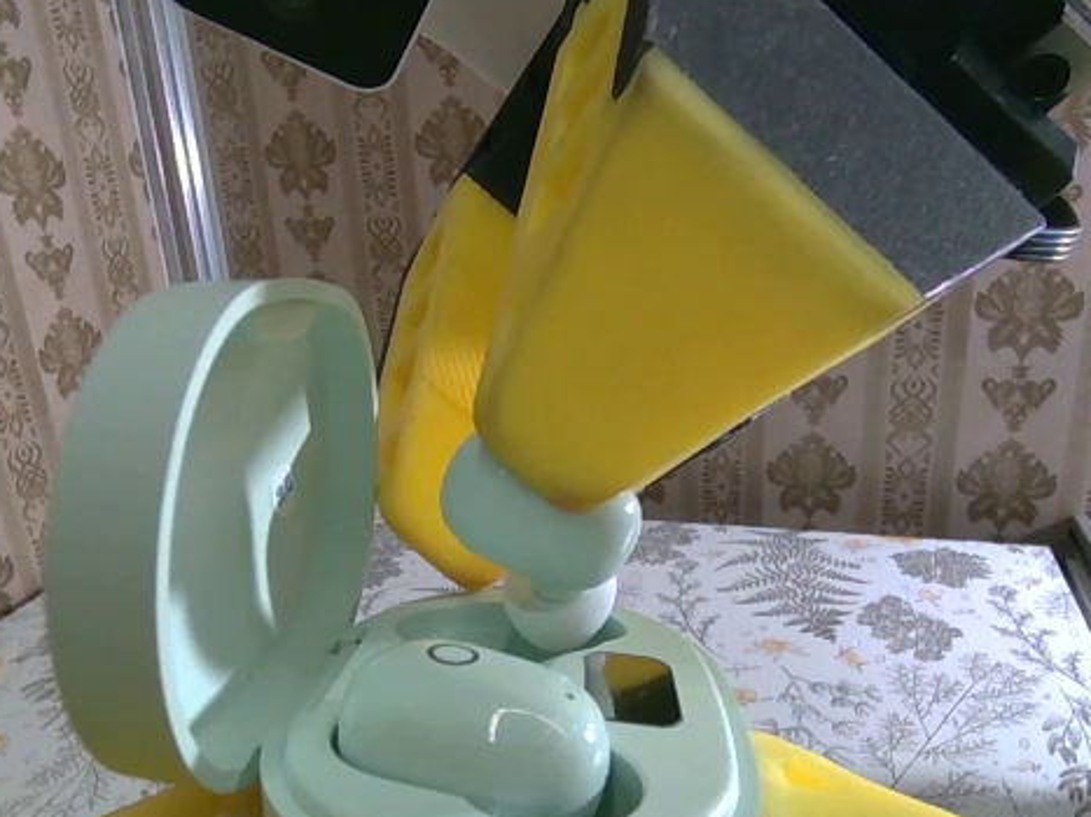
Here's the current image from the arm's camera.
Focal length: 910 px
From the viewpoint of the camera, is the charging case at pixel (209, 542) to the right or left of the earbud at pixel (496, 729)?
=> Left.
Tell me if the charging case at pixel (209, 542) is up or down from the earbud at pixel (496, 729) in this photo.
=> Up.
